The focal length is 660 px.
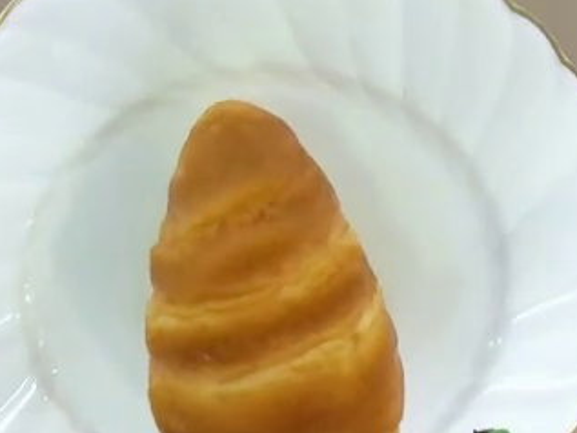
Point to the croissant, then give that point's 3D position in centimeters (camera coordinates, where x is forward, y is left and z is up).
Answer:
(275,330), at (14.8, 0.3, -2.6)

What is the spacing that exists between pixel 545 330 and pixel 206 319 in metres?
0.11

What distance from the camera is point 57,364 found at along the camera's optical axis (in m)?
0.19

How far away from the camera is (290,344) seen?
0.15m

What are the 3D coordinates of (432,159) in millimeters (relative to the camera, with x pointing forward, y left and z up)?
(172, -38, 16)

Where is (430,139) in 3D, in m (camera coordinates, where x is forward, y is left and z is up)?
(0.169, -0.037, 0.021)

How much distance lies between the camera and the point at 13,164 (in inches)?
6.42

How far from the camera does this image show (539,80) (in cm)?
16.2

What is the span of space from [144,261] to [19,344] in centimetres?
4.8

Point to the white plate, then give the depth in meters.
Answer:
(528, 151), 0.171 meters

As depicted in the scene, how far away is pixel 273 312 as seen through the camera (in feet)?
0.49

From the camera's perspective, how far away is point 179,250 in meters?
0.15

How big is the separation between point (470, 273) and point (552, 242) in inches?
1.03

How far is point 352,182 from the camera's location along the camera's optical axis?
17.4 cm

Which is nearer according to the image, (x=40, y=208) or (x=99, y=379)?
(x=40, y=208)

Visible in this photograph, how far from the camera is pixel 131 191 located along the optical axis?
6.76 inches

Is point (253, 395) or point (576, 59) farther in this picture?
point (576, 59)

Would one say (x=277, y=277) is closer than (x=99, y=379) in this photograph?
Yes

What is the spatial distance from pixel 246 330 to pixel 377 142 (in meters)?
0.06
